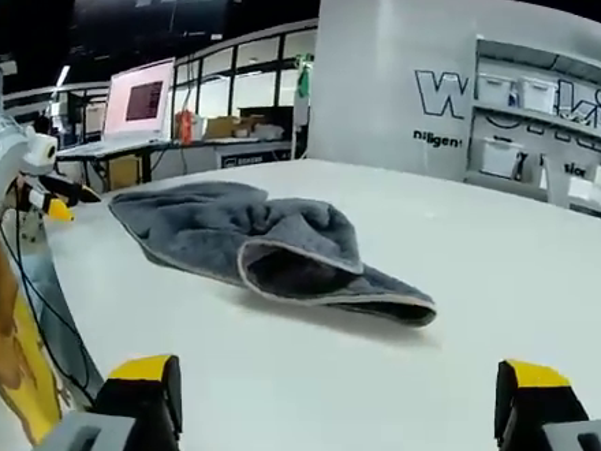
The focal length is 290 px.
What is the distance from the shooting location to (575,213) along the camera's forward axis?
2.216 ft

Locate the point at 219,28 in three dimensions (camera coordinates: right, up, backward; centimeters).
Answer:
(-26.4, 58.2, -68.9)

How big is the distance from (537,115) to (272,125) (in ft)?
8.49

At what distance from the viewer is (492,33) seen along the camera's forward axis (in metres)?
1.98

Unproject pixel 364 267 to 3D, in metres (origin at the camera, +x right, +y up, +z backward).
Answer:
(0.068, -0.045, -0.301)

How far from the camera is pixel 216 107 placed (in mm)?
4629

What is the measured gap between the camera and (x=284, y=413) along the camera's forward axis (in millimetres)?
150

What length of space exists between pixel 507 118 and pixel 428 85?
35.38 inches

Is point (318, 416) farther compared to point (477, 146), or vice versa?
point (477, 146)

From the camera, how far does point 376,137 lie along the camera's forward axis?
287.8 centimetres

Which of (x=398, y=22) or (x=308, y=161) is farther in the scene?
(x=398, y=22)

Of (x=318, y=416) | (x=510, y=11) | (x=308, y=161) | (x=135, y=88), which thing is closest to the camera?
(x=318, y=416)

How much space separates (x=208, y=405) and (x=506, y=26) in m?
3.50

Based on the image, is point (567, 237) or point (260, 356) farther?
point (567, 237)

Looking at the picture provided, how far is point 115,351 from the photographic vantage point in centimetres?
18.2

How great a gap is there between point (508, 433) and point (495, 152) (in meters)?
2.37

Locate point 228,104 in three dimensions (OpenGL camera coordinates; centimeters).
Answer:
(-126.5, 203.0, -449.0)

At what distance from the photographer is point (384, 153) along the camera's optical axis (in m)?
2.94

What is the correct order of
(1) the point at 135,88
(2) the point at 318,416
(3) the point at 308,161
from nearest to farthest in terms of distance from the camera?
(2) the point at 318,416, (1) the point at 135,88, (3) the point at 308,161

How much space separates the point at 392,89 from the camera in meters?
2.69

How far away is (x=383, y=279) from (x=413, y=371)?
0.329 ft

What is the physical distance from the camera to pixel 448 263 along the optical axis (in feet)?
1.15

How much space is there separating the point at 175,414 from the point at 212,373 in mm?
109
